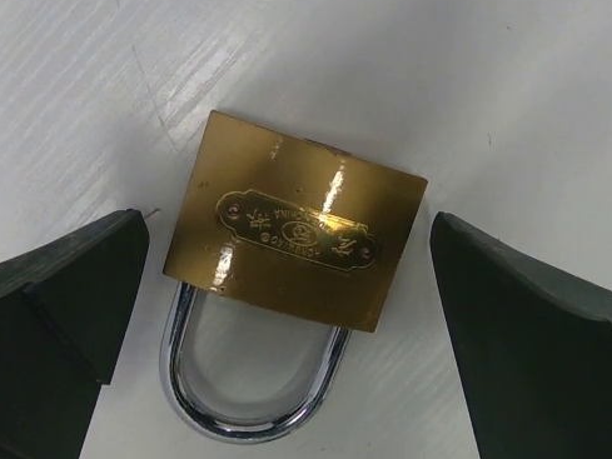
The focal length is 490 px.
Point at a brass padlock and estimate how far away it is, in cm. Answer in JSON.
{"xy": [294, 226], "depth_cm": 13.9}
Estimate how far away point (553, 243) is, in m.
0.165
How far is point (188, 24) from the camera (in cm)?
14.7
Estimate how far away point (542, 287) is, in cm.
8.7
